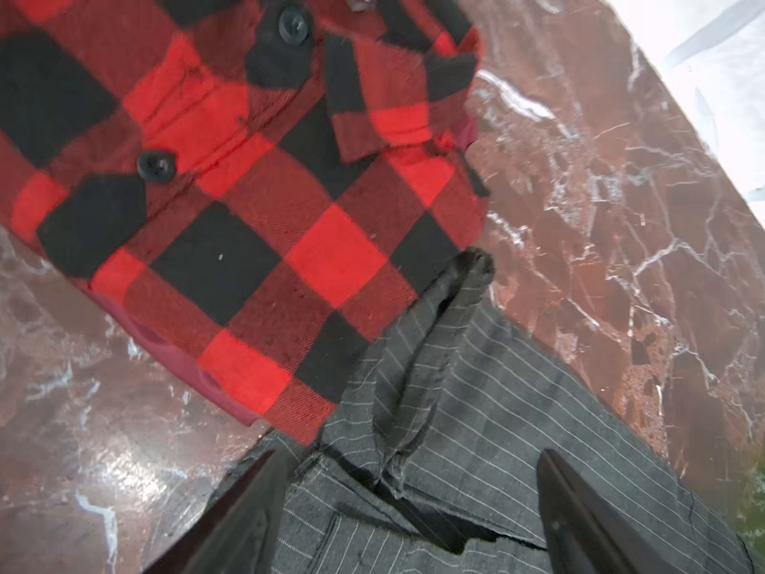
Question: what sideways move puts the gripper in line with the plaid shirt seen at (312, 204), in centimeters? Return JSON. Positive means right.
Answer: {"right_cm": -4.6}

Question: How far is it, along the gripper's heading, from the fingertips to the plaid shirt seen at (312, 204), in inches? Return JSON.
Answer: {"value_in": 3.8}

